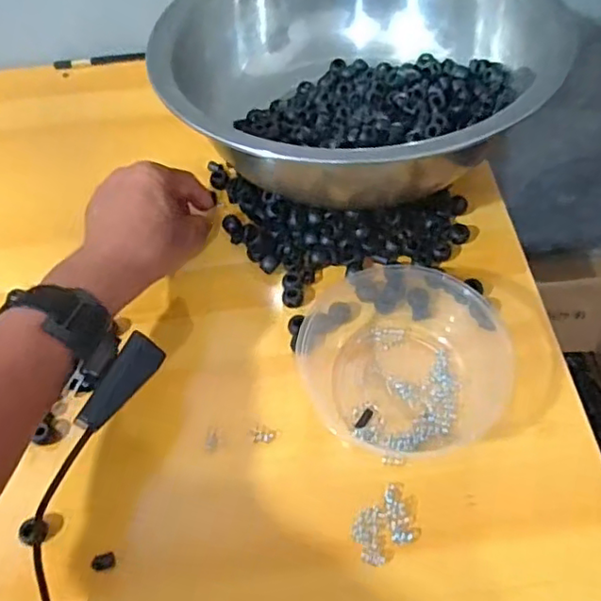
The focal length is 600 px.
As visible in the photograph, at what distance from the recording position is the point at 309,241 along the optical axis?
0.50 m

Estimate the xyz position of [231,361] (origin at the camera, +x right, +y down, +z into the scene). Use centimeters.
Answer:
(-5.3, 4.7, 45.7)

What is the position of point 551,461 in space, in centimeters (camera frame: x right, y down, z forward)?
(17.2, 11.1, 40.8)

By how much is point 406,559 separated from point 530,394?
150 millimetres

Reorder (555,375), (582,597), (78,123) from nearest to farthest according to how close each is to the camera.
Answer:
(582,597)
(555,375)
(78,123)

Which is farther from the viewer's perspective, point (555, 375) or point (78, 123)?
point (78, 123)

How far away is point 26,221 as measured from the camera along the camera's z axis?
584 mm

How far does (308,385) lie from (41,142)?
1.264 ft

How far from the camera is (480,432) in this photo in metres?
0.42

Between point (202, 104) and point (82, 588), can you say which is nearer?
point (82, 588)

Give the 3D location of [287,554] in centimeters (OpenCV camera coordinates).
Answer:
(-0.9, 16.5, 38.6)

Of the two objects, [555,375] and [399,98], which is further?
[399,98]

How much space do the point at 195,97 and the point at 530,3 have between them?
0.925 ft

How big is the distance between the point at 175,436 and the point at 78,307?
125 mm

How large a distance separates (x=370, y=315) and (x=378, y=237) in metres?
0.07

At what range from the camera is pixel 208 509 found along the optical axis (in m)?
0.40

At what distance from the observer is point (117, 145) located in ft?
2.08

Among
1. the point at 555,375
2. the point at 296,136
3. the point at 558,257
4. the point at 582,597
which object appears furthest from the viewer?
the point at 558,257

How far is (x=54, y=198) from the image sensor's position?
601mm

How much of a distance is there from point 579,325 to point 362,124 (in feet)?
1.83

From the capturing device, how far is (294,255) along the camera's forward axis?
1.618 feet

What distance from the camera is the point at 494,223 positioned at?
0.52 metres

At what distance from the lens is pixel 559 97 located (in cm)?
72.1
